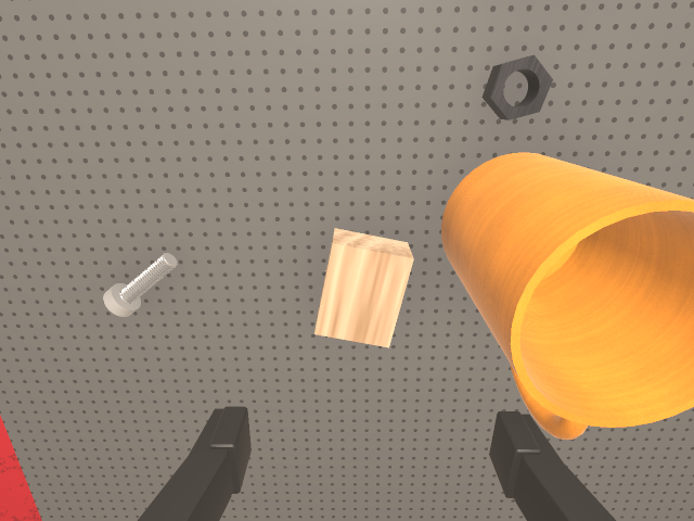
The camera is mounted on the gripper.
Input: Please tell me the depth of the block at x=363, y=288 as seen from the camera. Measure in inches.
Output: Approximately 8.7 in.
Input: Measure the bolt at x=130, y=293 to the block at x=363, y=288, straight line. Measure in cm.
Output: They're about 13.4 cm apart.
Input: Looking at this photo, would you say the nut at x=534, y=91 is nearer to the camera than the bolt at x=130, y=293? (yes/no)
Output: Yes
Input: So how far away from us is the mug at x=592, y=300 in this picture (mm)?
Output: 205 mm.
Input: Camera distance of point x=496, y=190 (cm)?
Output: Close to 18.3 cm.
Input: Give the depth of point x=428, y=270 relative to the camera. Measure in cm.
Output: Approximately 24.6 cm.
